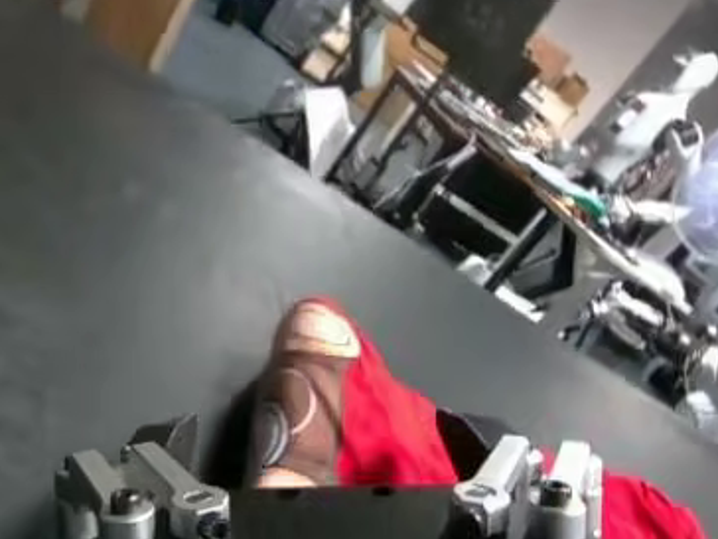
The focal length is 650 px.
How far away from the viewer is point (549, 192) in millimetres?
1892

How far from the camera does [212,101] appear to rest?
345.3 cm

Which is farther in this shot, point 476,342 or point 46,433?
point 476,342

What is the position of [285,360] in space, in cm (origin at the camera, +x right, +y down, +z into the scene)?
(-2.9, 3.4, 24.4)

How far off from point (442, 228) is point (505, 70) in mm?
2035

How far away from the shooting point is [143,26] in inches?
37.18

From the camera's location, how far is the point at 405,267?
543mm

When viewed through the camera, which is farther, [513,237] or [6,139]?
[513,237]

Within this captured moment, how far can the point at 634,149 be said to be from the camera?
279.2cm

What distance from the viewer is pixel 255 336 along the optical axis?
315 millimetres

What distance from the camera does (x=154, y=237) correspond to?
32.5cm

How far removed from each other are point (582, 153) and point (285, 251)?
9.566 feet

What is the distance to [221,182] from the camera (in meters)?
0.437

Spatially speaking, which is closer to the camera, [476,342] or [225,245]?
[225,245]

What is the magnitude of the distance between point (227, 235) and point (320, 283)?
6.9cm

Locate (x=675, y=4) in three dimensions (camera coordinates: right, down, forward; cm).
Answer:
(307.4, -258.2, 664.5)

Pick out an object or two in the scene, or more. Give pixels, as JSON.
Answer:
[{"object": "shirt", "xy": [387, 429]}]

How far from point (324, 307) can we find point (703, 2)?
753.5 cm
